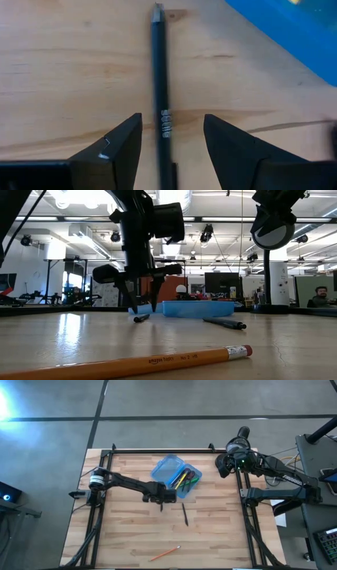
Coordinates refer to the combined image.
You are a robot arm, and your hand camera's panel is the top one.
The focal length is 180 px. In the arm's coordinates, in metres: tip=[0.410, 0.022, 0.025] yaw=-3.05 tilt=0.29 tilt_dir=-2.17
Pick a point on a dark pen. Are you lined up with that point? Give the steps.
Dark pen: at (160, 82)
Spot straight below the gripper: (168, 115)
Gap right in the image ≈ -0.005 m
Gap up in the image ≈ 0.022 m
Image right, in the arm's axes = (cos(yaw), sin(yaw)) = (cos(-3.05), sin(-3.05)) = (-0.996, -0.091)
Image up, in the arm's axes = (-sin(yaw), cos(yaw)) = (0.091, -0.996)
Move = gap right * image right + gap up * image up = -0.005 * (-0.996, -0.091) + 0.022 * (0.091, -0.996) = (0.007, -0.021) m
Goal = tip + move = (0.410, 0.022) + (0.007, -0.021) = (0.417, 0.001) m
Length of the move = sqrt(0.007^2 + (-0.021)^2) = 0.022 m
Lined up (within 0.02 m)? 0.022 >= 0.02, so no
